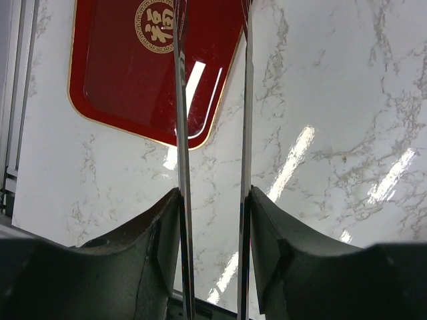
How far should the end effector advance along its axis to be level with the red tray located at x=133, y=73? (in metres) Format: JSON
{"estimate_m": 0.183}
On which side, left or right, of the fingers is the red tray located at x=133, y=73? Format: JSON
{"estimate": "left"}
